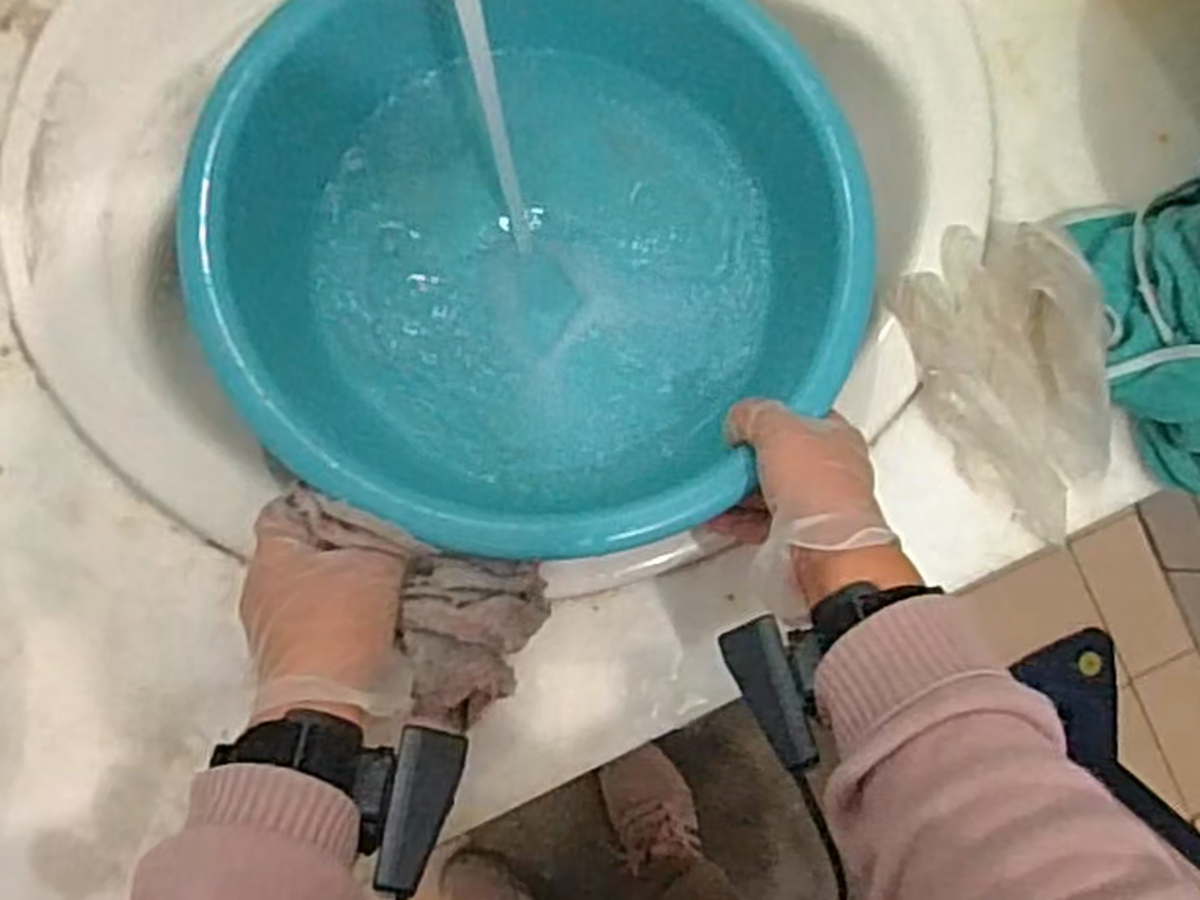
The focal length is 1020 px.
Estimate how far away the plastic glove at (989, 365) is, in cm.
59.5
